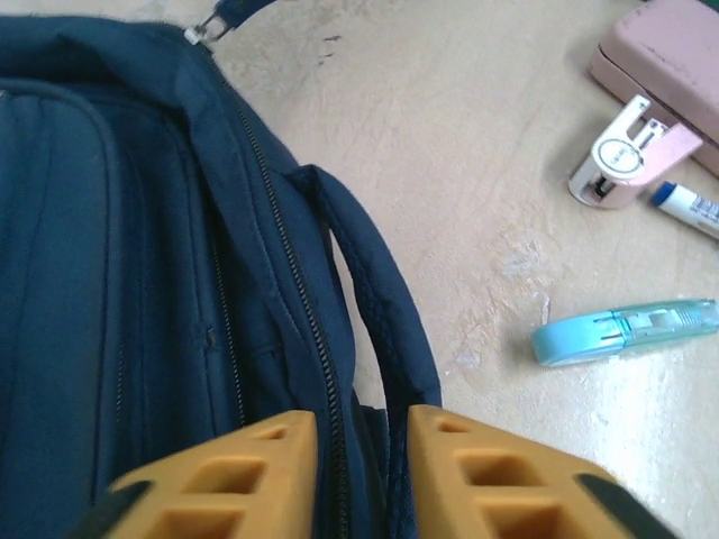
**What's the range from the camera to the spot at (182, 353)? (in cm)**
~14.2 centimetres

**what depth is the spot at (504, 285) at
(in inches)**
~8.5 inches

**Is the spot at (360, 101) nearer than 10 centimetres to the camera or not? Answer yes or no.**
no

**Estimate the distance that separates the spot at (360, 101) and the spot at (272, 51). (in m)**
~0.074 metres

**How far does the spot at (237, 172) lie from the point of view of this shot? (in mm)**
~133 millimetres

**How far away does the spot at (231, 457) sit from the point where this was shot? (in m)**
~0.071 metres

